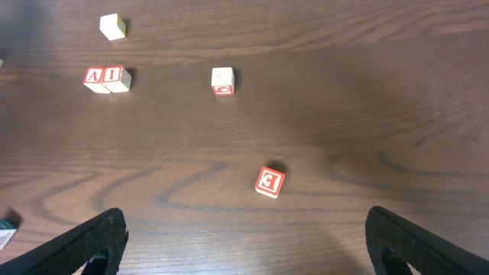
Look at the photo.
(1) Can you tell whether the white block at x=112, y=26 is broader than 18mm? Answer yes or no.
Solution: yes
